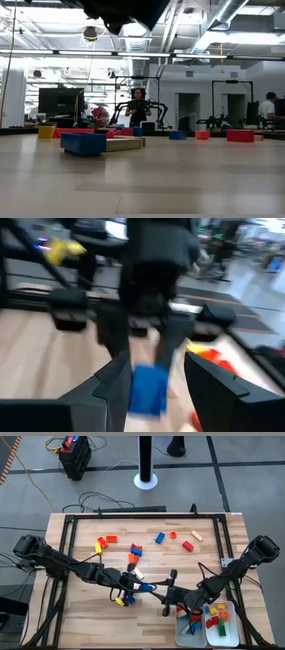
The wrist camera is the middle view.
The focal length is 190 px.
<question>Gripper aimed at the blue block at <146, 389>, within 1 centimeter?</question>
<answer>No.</answer>
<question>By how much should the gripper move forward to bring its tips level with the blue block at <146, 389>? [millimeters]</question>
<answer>5 millimeters.</answer>
